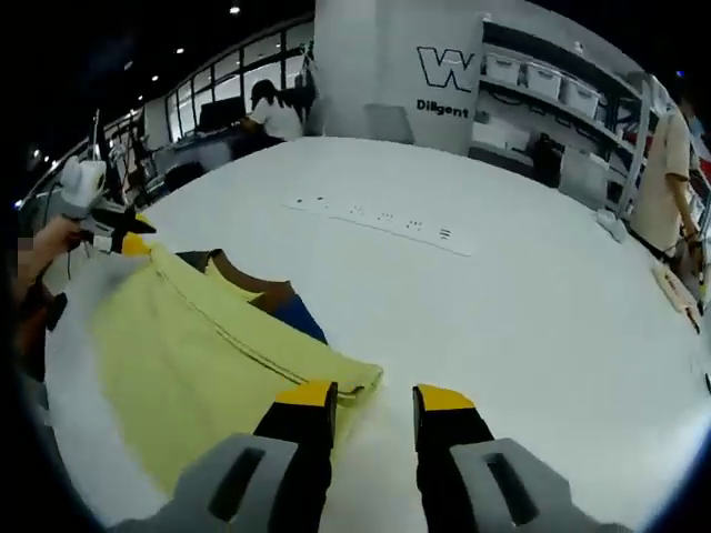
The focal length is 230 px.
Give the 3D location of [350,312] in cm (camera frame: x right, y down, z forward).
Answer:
(-1.5, 3.0, 19.8)

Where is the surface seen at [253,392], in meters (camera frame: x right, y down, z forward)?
(-0.079, 0.079, 0.134)

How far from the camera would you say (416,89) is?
1725 millimetres

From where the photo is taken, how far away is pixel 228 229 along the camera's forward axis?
11.62 inches

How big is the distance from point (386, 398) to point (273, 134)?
1958mm

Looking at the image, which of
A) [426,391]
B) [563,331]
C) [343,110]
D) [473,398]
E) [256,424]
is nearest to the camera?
[426,391]

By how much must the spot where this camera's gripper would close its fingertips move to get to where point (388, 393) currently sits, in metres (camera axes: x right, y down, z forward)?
(0.003, 0.024, 0.019)

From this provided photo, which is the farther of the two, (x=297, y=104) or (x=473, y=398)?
(x=297, y=104)

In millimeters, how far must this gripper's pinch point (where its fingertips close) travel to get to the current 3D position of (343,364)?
29

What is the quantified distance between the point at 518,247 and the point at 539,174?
163.8cm

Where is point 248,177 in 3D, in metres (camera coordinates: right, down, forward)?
(-0.290, -0.244, 0.476)

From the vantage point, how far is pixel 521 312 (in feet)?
0.660

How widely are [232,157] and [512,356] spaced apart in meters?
2.163

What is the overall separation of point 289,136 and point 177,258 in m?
1.757

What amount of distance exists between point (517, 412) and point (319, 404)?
0.487 feet

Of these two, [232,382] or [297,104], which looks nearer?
[232,382]

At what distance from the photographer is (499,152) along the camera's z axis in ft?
4.504

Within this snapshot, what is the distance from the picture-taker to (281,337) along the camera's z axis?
16.4 centimetres

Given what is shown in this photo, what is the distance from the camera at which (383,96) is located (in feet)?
5.997

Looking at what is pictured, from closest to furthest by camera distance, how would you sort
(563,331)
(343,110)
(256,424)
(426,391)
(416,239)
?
1. (426,391)
2. (256,424)
3. (563,331)
4. (416,239)
5. (343,110)

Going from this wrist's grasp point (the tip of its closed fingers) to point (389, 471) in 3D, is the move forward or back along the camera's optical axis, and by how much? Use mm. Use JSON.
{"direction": "back", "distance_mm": 22}

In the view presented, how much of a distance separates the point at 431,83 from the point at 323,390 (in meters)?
2.565

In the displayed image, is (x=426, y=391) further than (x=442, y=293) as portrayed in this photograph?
No

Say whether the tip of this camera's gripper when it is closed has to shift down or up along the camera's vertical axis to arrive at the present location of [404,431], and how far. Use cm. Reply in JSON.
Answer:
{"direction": "down", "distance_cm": 4.4}

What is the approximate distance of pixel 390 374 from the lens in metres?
0.158

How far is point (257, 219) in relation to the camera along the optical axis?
315mm

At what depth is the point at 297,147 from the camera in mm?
714
